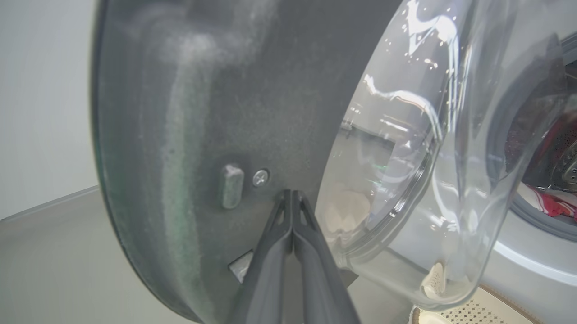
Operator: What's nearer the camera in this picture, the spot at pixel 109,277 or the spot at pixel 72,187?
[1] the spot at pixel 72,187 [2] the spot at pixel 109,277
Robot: 2
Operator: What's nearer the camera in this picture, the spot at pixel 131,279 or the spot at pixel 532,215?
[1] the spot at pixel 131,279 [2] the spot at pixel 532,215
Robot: 2
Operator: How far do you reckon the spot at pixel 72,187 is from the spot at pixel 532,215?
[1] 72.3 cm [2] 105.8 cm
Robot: 2
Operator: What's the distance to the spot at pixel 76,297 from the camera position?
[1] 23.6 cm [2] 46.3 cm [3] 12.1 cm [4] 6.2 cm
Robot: 2
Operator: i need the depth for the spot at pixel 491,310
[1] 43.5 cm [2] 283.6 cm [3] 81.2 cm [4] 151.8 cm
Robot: 1
